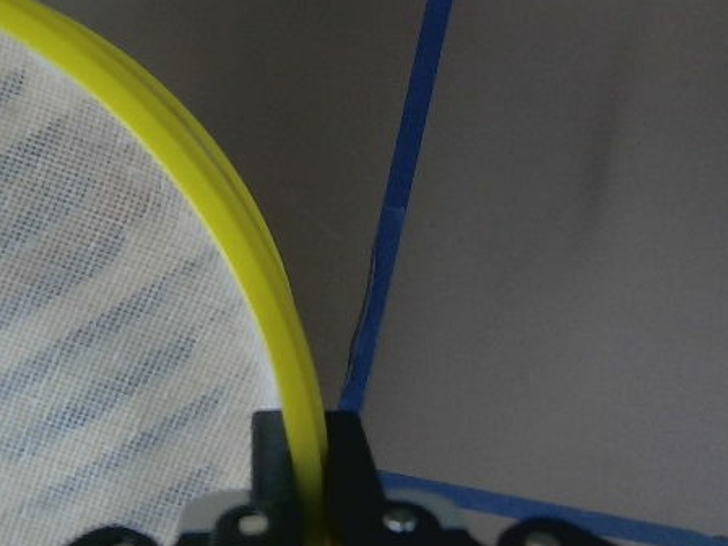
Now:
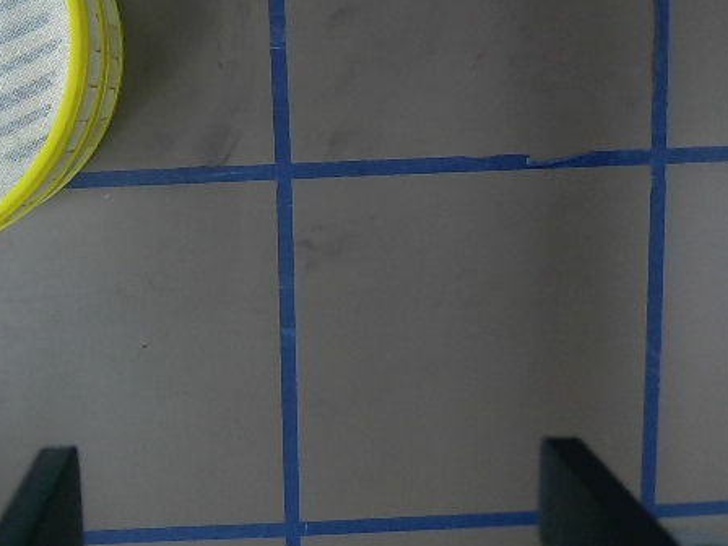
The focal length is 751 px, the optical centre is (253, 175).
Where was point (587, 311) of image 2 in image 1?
out of view
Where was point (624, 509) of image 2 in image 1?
on the gripper
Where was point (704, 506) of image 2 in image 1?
out of view
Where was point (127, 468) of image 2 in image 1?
out of view
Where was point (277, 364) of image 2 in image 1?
out of view
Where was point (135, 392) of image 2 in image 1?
out of view
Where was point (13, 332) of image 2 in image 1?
out of view
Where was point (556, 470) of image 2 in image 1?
on the gripper
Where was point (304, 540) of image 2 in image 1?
out of view
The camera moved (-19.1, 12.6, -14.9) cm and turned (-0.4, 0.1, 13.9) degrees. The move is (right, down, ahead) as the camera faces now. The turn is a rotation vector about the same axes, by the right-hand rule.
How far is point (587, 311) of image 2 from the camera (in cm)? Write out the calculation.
Same point in image 1: out of view, so can't triangulate
Estimated depth ≈ 48.2 cm
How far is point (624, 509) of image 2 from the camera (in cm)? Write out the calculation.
Same point in image 1: it moves with the camera, so can't triangulate
Estimated depth ≈ 11.7 cm
